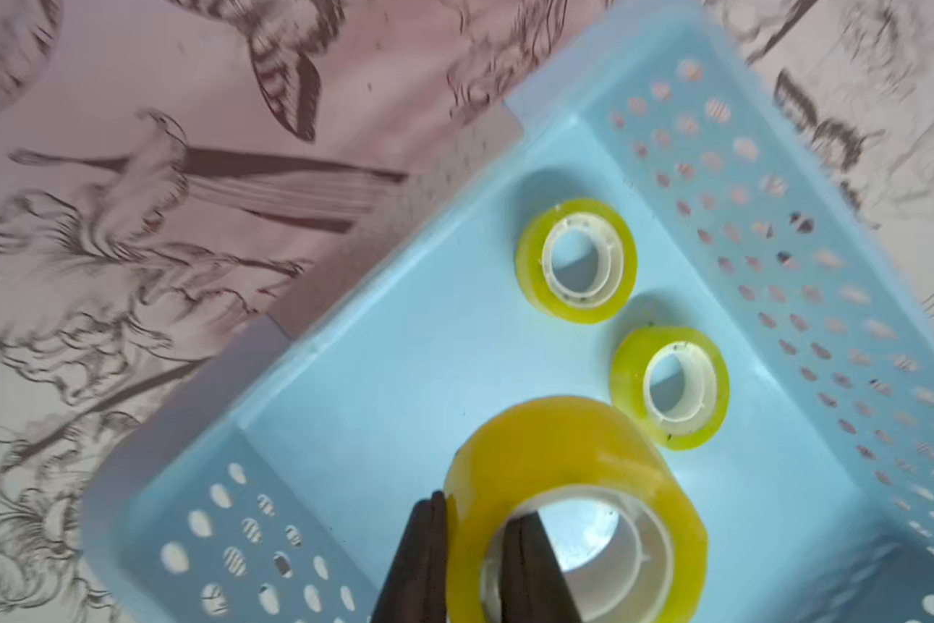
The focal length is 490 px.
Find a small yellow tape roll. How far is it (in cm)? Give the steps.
Location: (589, 218)
Endpoints: (516, 261), (637, 261)
Size in pixels = 637 - 516 = 121 px
Actual size ≈ 5.1 cm
Depth = focal length * actual size / size in pixels = 490 * 5.1 / 121 = 20.7 cm
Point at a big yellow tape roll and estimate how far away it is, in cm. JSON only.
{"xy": [560, 450], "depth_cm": 8.7}
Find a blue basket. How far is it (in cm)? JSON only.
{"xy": [902, 571], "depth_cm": 23.6}
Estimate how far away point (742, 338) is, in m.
0.233
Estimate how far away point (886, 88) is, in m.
0.251
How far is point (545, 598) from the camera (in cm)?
6.7
